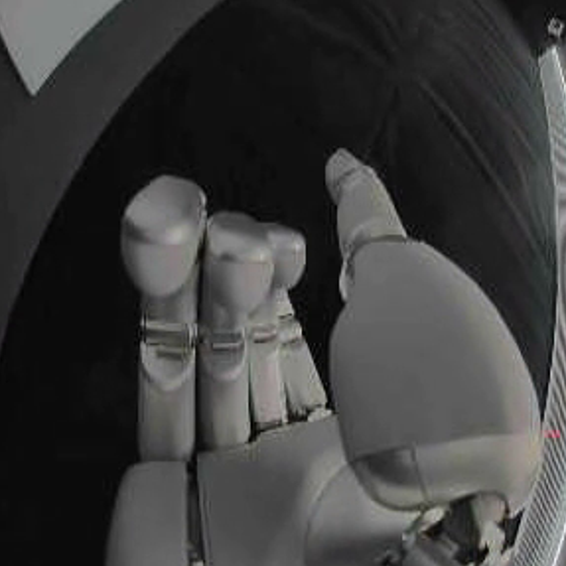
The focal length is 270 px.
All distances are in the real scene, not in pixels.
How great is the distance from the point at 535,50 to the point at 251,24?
2.850 m

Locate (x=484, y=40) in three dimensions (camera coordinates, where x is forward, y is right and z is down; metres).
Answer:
(0.993, 1.133, -1.156)

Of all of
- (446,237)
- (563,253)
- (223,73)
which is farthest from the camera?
(563,253)

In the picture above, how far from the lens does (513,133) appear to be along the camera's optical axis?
3.130 ft

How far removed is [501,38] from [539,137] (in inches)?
25.25

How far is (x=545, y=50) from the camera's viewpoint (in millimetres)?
1290

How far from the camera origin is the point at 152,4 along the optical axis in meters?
0.185

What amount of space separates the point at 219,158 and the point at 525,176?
56.74 inches

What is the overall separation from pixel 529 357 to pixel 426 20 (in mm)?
1310

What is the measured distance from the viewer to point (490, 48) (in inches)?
39.54

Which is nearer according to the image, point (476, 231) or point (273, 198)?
point (273, 198)

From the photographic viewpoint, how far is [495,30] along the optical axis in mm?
1080

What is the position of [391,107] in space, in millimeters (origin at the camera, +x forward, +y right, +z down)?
(725, 334, -452)

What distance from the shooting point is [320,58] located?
0.666 meters

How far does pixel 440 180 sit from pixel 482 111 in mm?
533

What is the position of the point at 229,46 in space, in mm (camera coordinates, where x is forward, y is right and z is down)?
(587, -159, -487)

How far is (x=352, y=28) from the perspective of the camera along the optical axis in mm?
713

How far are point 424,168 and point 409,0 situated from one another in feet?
2.406

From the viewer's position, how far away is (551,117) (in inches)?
45.14

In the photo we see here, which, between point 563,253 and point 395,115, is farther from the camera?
point 563,253

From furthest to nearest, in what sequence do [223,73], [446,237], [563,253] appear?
1. [563,253]
2. [446,237]
3. [223,73]

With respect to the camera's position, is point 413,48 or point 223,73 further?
point 413,48

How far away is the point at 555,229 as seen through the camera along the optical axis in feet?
3.233
